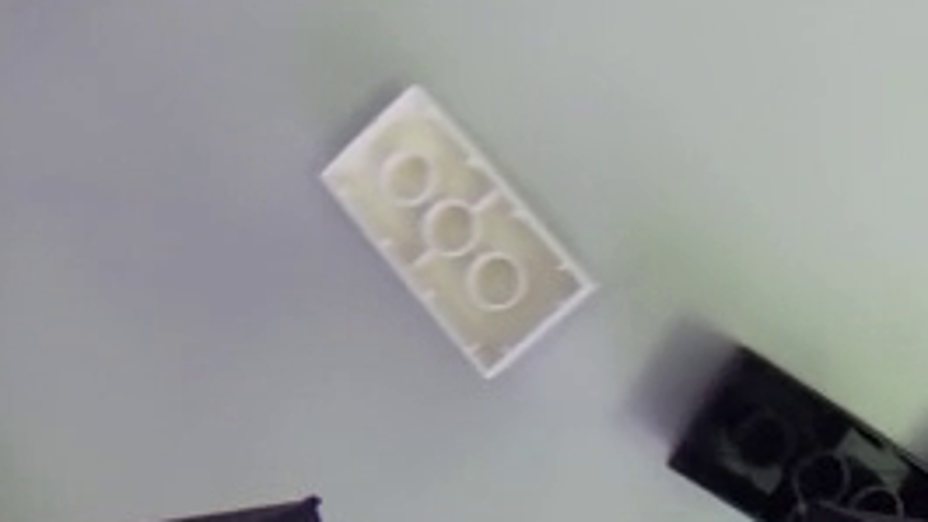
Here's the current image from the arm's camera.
**If the photo were flipped upside down, which of the black brick at 814,457 or the white brick at 456,229 would end up nearer the bottom edge?**
the white brick

**If I drag the black brick at 814,457 straight away from the white brick at 456,229, which way does it move in the image, left or right?**
right

**Suppose a robot labels objects in order along a horizontal pass, and the white brick at 456,229 gets an earlier label than the black brick at 814,457. Did it start at the right or left?**
left

